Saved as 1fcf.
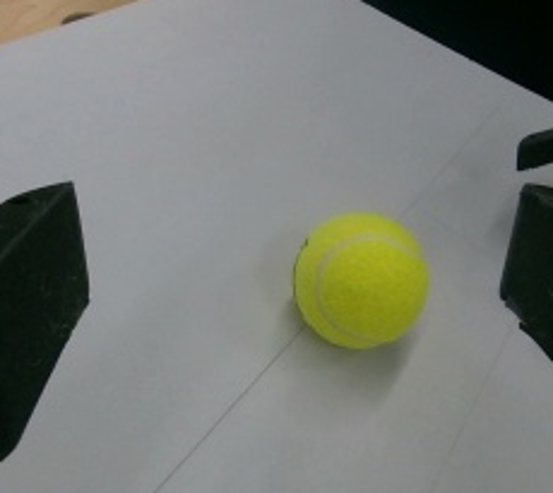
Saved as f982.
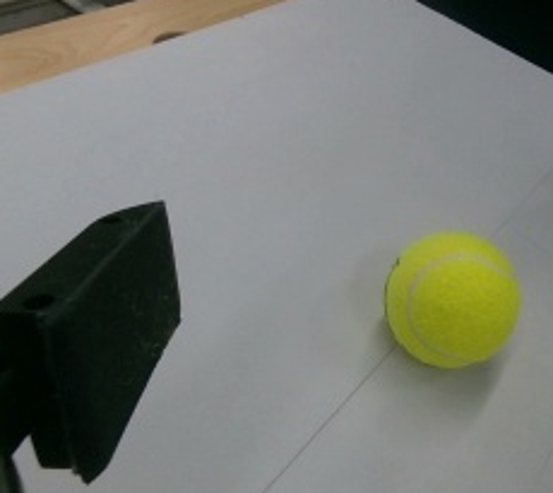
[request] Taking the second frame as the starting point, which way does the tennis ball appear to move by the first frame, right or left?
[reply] left
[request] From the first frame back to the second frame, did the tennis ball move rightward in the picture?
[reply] yes
